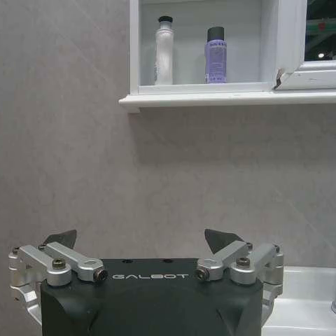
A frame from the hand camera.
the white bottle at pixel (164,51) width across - 35 mm
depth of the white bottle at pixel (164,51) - 567 mm
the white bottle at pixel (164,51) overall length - 142 mm
